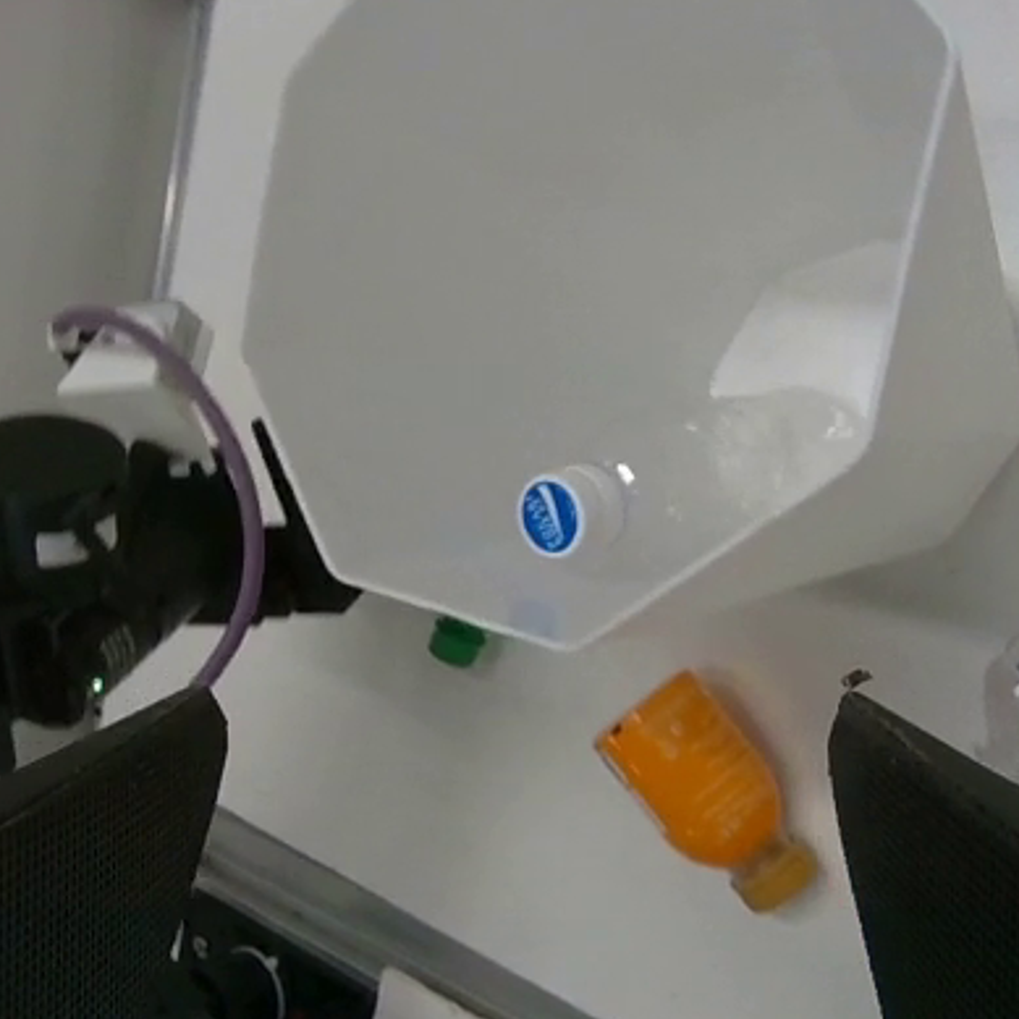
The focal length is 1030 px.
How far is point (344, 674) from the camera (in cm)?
70.1
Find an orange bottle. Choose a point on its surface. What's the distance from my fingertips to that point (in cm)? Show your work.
Where the fingertips would meet: at (522, 704), depth ≈ 14.9 cm
Orange bottle: at (679, 750), depth ≈ 48.7 cm
Ahead = object depth − fingertip depth = 48.7 − 14.9 = 33.8 cm
Right of the fingertips ≈ 6.0 cm
Down from the fingertips ≈ 6.0 cm
Straight-line distance = √(ahead² + right² + down²) = √(33.8² + 6.0² + 6.0²) = 34.8 cm
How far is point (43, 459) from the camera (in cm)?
37.4
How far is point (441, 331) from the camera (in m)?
0.38
